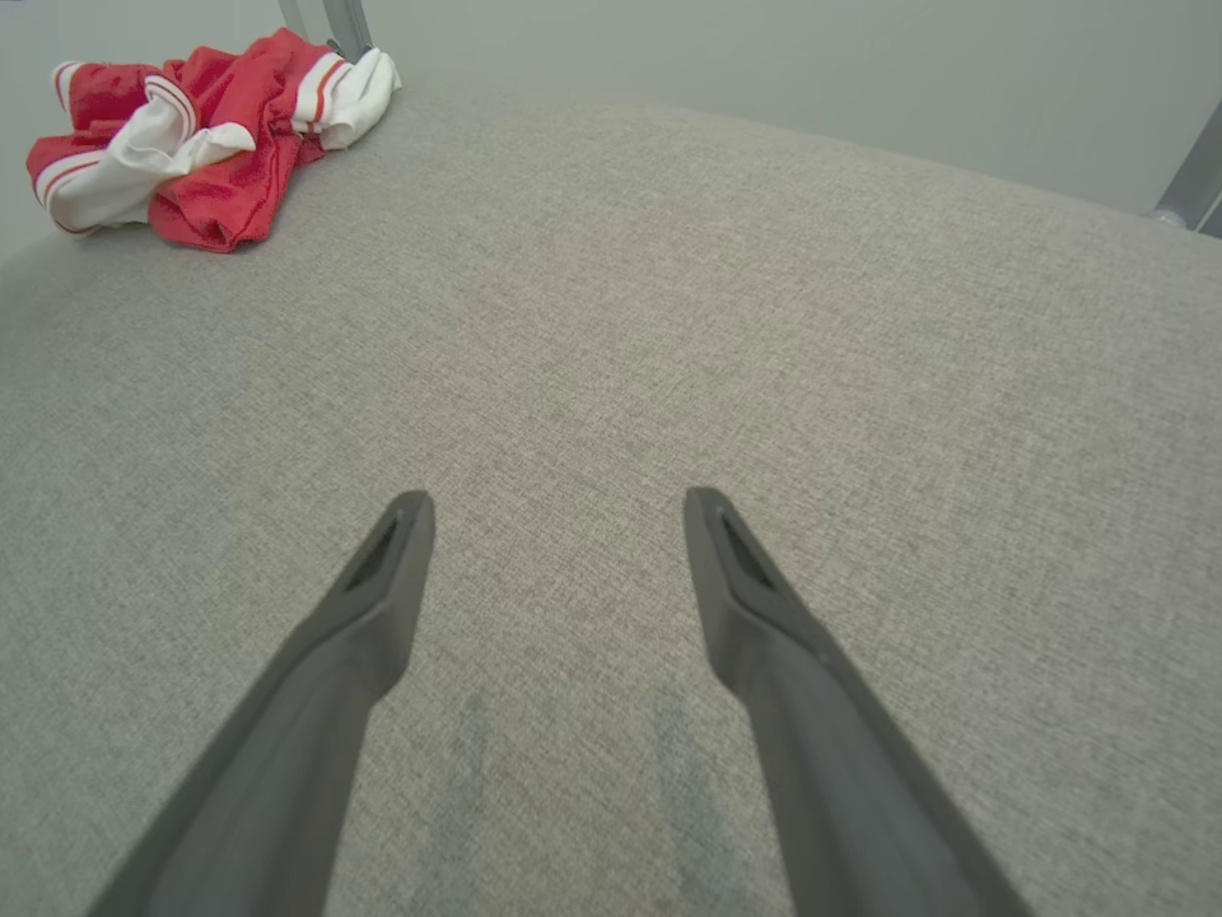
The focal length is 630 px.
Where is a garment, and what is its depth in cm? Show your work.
Pixel: (197, 129)
Edge pixels: (29, 175), (375, 121)
Apparent size = √((375 - 29)² + (175 - 121)²) = 350 px
True size ≈ 19.7 cm
Depth = focal length · true size / apparent size = 630 · 19.7 / 350 = 35.5 cm
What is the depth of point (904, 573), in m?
0.17
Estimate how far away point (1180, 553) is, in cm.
15.9
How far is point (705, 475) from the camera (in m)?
0.19
